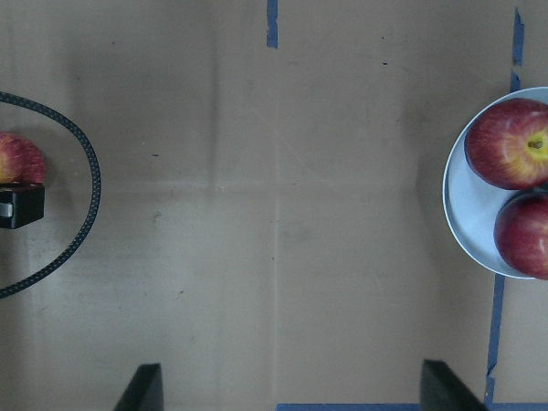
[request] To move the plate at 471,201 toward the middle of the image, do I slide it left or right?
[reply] left
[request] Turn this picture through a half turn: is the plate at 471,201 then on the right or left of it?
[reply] left
